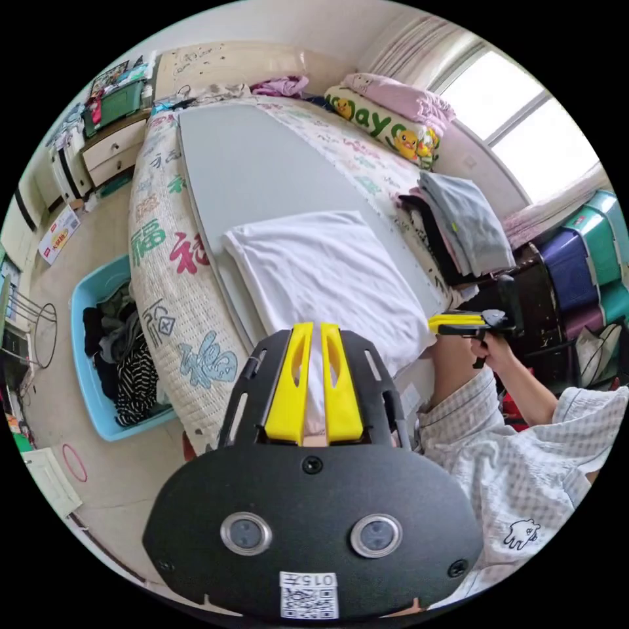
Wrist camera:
- Distance of pixel (x=451, y=195) from the lens?
A: 28 cm B: 15 cm C: 51 cm D: 8 cm
- C
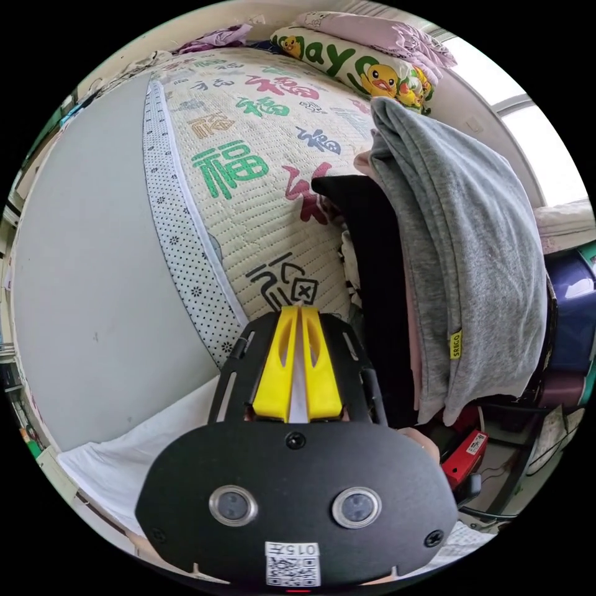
- Distance of pixel (x=396, y=294) from the lens?
A: 36 cm B: 98 cm C: 22 cm D: 60 cm
- C
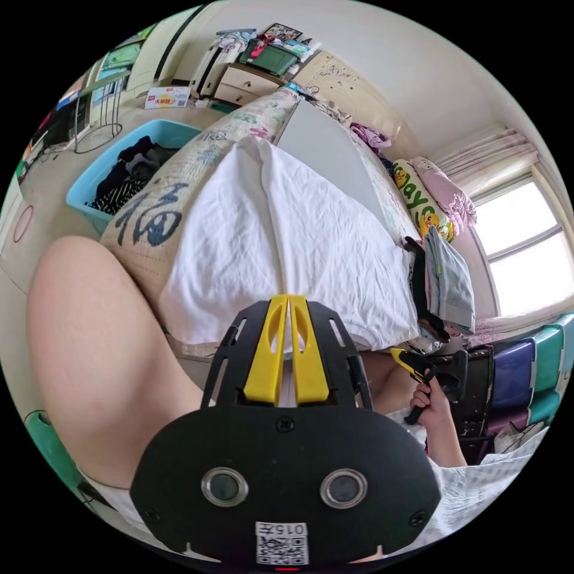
- Distance of pixel (x=340, y=252) from the lens?
A: 61 cm B: 36 cm
- B
